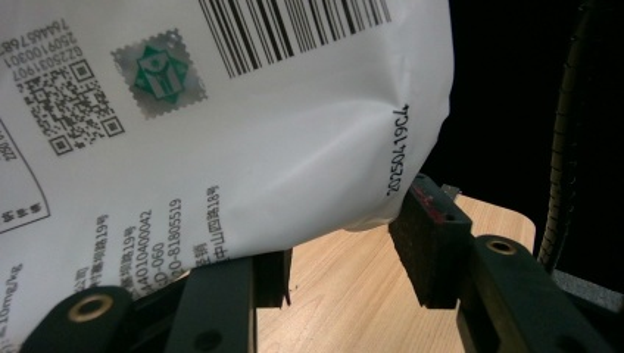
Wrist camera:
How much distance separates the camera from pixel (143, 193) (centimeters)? Roughly 7.8 centimeters.
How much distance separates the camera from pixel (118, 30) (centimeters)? Roughly 7.2 centimeters.
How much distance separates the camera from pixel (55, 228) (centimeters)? Roughly 7.8 centimeters.
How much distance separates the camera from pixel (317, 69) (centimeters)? Roughly 7.0 centimeters.
